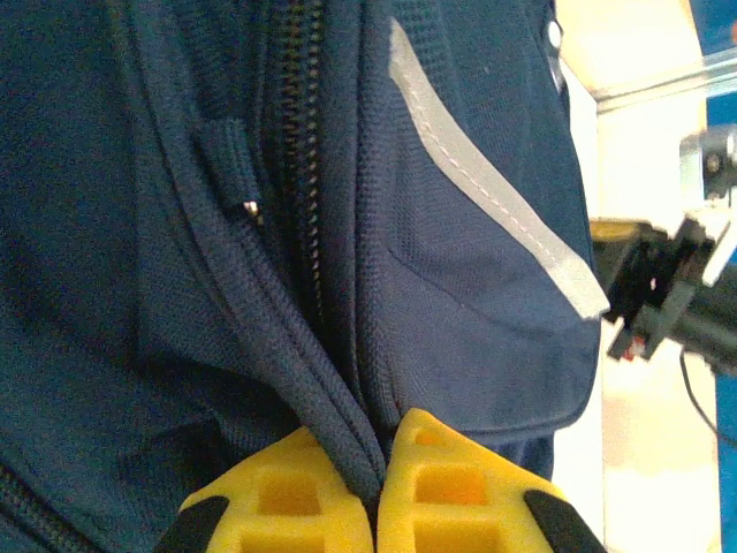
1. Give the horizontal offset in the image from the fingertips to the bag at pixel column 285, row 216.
left: 1.5 centimetres
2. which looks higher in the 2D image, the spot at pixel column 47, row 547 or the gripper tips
the gripper tips
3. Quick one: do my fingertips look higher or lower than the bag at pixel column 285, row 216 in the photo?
lower
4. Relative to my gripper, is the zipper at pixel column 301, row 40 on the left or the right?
left
